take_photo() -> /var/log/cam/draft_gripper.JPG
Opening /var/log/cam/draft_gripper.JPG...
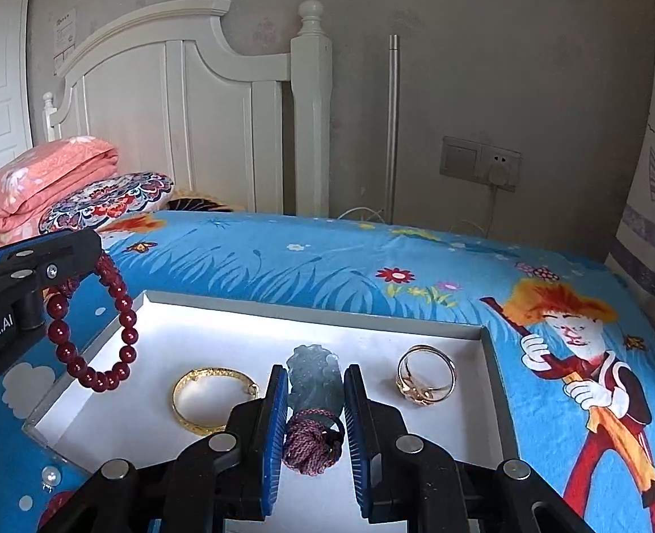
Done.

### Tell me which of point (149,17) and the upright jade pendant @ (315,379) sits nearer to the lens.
the upright jade pendant @ (315,379)

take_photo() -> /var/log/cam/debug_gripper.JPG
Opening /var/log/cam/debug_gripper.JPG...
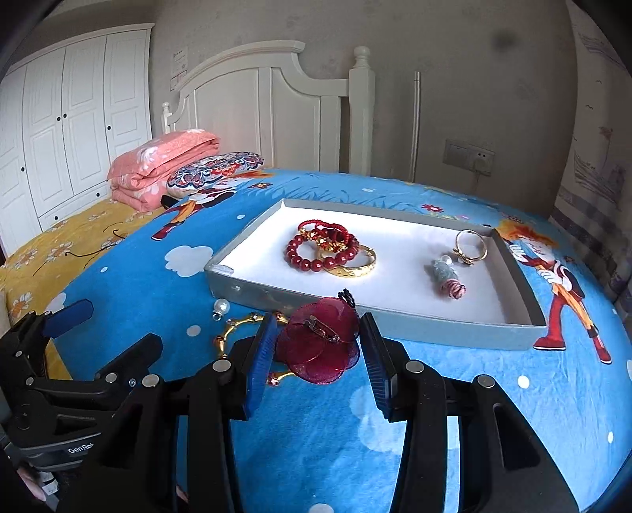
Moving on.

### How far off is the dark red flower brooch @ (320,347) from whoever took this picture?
10.9 centimeters

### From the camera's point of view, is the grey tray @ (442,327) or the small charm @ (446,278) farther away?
the small charm

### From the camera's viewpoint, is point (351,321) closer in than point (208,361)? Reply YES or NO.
YES

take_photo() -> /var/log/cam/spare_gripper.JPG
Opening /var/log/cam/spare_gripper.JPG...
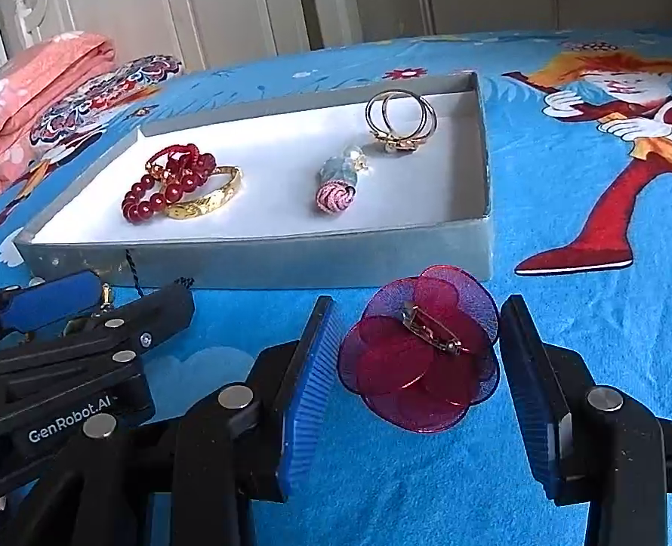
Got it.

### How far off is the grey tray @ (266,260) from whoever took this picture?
20.2 centimeters

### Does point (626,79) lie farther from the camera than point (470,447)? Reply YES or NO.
YES

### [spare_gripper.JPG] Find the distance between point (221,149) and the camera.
34.4 centimeters

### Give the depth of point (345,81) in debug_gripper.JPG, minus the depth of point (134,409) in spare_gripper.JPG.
55.6 centimeters

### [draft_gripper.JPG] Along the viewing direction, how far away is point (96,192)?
76.0 centimeters

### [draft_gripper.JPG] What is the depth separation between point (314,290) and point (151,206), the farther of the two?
37.3 centimeters

